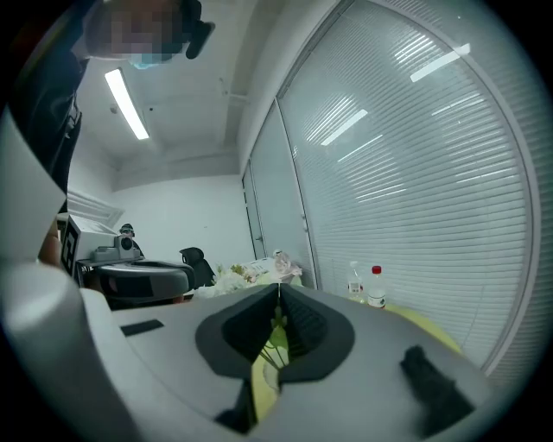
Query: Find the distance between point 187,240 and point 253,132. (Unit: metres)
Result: Best guess: 2.39 m.
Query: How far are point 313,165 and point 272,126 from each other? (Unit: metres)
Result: Roughly 0.81 m.
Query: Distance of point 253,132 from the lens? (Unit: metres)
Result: Roughly 1.70 m.
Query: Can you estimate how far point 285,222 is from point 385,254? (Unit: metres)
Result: Approximately 0.89 m.
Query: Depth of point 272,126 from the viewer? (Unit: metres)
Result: About 1.22 m.
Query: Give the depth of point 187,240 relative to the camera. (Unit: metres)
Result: 2.38 m, roughly.
